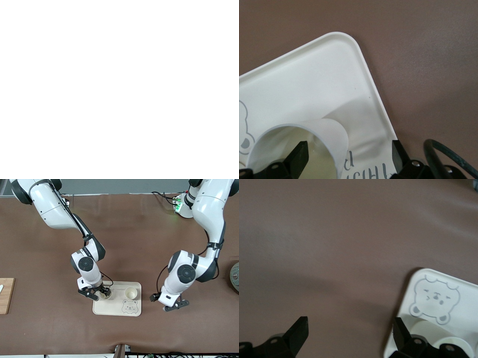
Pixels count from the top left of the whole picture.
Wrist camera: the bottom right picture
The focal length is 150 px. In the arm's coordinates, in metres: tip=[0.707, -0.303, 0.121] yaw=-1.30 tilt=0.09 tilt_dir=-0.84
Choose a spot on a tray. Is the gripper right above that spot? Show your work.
Tray: at (463, 298)
Going straight down, the gripper lands at: (349, 298)
Error right in the image ~ 0.239 m
Error up in the image ~ -0.009 m
Image right, in the arm's axes = (cos(yaw), sin(yaw)) = (cos(-1.30), sin(-1.30)) = (0.267, -0.964)
Image up, in the arm's axes = (-sin(yaw), cos(yaw)) = (0.964, 0.267)
Move = error right * image right + error up * image up = 0.239 * (0.267, -0.964) + (-0.009) * (0.964, 0.267) = (0.055, -0.233) m
Target = tip + move = (0.707, -0.303) + (0.055, -0.233) = (0.762, -0.536) m
Distance to move = sqrt(0.055**2 + (-0.233)**2) = 0.239 m
Lined up (within 0.02 m)? 0.239 >= 0.02, so no
